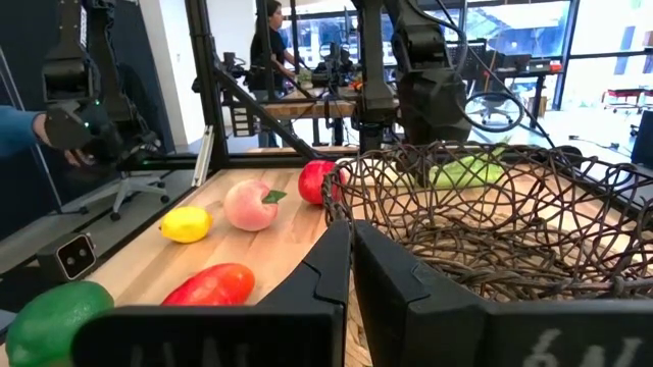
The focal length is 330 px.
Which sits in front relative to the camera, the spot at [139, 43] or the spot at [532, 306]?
spot at [532, 306]
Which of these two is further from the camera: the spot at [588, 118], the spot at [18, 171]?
spot at [588, 118]
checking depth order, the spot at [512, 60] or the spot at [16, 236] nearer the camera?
spot at [16, 236]
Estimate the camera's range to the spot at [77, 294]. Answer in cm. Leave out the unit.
29
